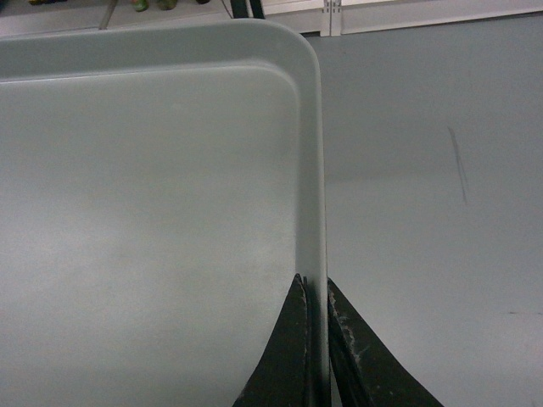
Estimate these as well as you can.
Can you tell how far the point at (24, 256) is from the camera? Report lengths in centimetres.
About 12cm from the camera.
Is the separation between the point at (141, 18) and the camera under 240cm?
Yes.
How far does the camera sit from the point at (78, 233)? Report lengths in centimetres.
The point at (78, 233) sits about 12cm away.
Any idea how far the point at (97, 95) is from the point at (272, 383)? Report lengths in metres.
Estimated: 0.14m.
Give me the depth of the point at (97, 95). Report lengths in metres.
Somewhere near 0.15m.
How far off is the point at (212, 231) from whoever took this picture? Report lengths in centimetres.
Maybe 12cm.
